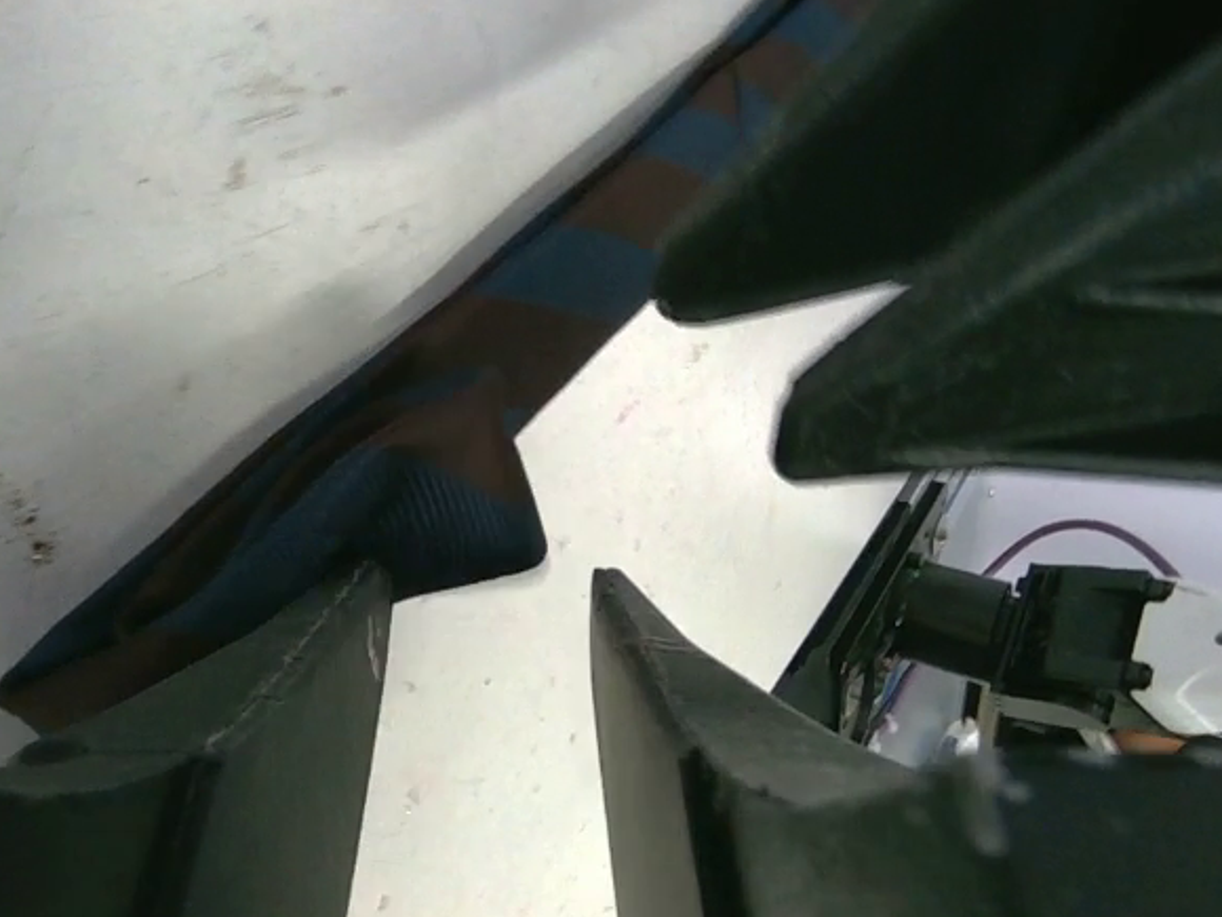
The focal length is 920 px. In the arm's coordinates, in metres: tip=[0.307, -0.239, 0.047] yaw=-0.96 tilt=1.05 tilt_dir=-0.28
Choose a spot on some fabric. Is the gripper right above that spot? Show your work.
Fabric: pixel (386, 483)
Where the gripper would land: (447, 570)
Gap right in the picture: about -0.008 m
Gap up in the picture: about 0.017 m
Picture right, in the arm's axes = (cos(yaw), sin(yaw)) = (cos(-0.96), sin(-0.96)) = (0.574, -0.819)
Picture up, in the arm's axes = (-sin(yaw), cos(yaw)) = (0.819, 0.574)
Move = gap right * picture right + gap up * picture up = -0.008 * (0.574, -0.819) + 0.017 * (0.819, 0.574) = (0.009, 0.016) m
Target = tip + move = (0.307, -0.239) + (0.009, 0.016) = (0.316, -0.223) m
Length of the move = sqrt(0.009^2 + 0.016^2) = 0.018 m
Lined up (within 0.02 m)? 0.018 < 0.02, so yes
